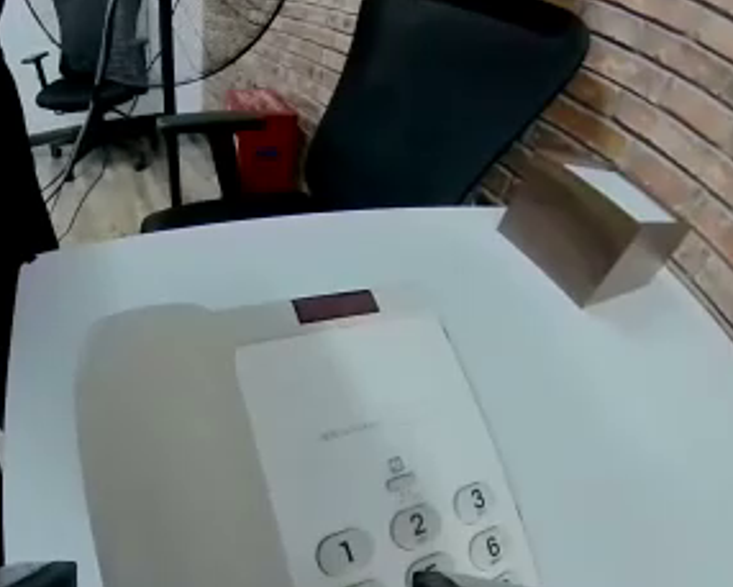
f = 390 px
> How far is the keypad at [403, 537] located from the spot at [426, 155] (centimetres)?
The straight-line distance between the keypad at [403, 537] and the spot at [426, 155] is 74.2 cm.
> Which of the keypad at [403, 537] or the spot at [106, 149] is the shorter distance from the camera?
Out of the keypad at [403, 537] and the spot at [106, 149], closest to the camera is the keypad at [403, 537].
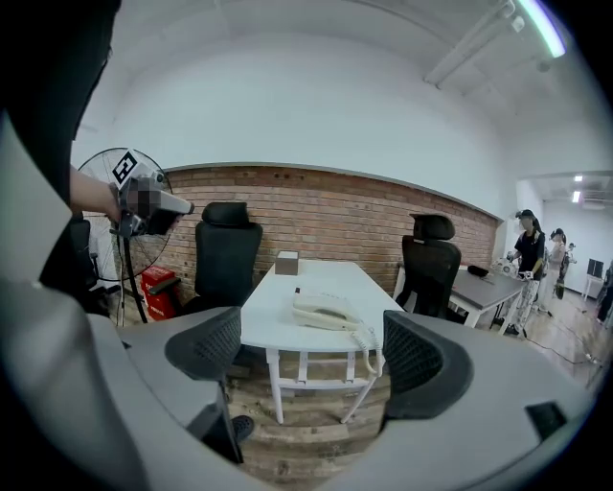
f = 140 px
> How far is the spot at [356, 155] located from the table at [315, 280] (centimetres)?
The straight-line distance between the spot at [356, 155] and the table at [315, 280] is 90.2 cm.
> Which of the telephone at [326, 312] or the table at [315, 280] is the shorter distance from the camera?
Out of the telephone at [326, 312] and the table at [315, 280], closest to the camera is the telephone.
